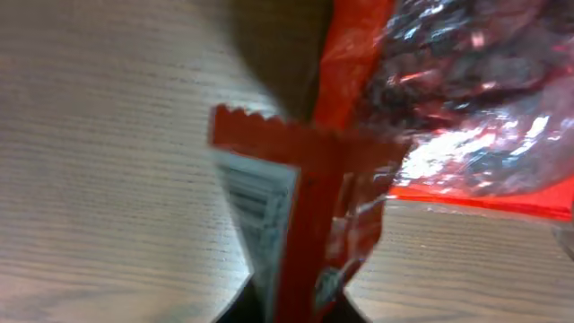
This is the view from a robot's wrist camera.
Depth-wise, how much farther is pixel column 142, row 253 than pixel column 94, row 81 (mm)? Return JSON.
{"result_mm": 53}

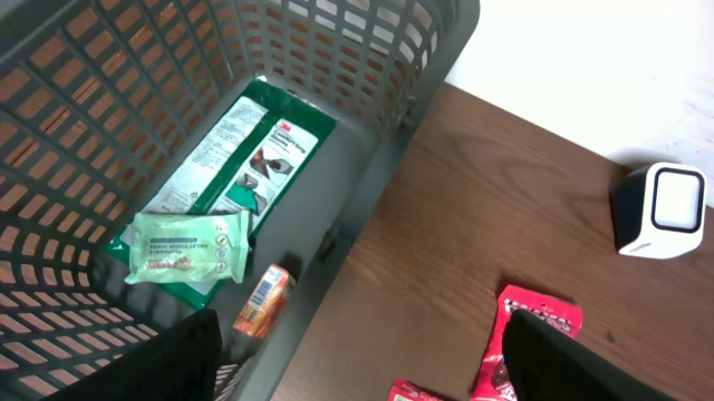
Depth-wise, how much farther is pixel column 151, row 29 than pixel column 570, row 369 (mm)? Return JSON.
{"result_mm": 284}

